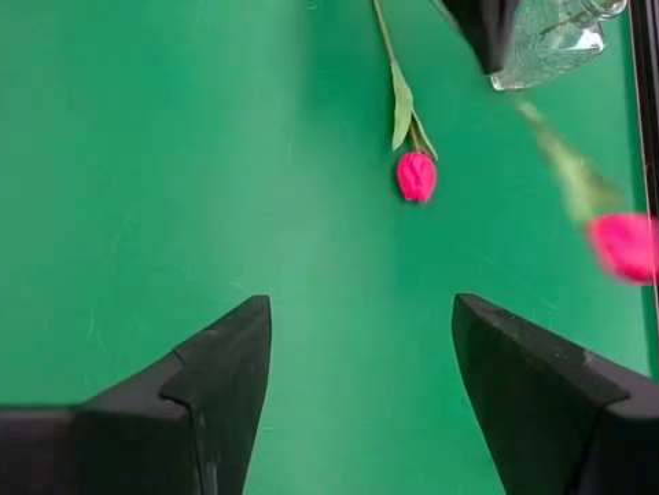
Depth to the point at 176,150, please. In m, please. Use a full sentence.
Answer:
The range from the camera to the point at 176,150 is 0.383 m.
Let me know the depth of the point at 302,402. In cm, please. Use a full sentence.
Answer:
The distance from the camera to the point at 302,402 is 37.1 cm.
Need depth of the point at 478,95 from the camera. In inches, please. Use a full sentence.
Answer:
The camera sees the point at 478,95 at a depth of 19.1 in.
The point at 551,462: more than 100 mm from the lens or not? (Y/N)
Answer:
N
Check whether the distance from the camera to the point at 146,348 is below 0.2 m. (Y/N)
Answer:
N
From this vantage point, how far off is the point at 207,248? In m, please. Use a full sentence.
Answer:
In this image, the depth of the point at 207,248 is roughly 0.372 m.
